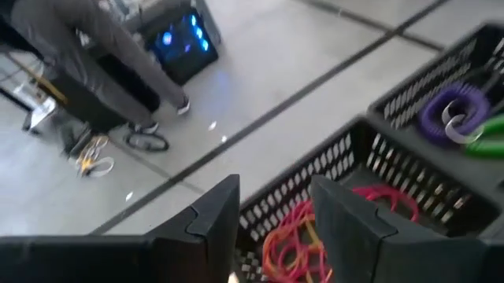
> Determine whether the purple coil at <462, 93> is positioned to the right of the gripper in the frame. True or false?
true
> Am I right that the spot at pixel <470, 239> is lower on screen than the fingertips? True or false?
True.
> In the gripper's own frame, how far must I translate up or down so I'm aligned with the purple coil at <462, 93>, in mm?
Up 21 millimeters.
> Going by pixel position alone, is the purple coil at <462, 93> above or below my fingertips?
Above.
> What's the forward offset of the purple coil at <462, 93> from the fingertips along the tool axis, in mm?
Roughly 132 millimeters.
